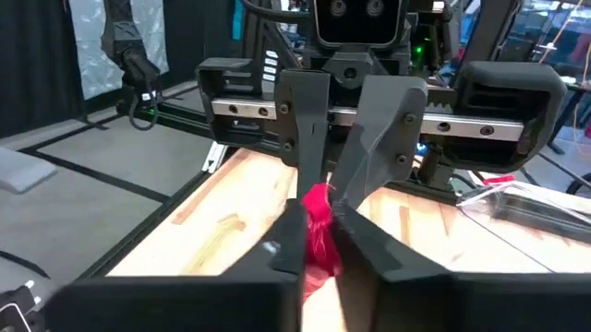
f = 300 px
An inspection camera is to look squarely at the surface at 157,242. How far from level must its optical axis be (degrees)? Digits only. 90
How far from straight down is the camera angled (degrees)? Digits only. 63
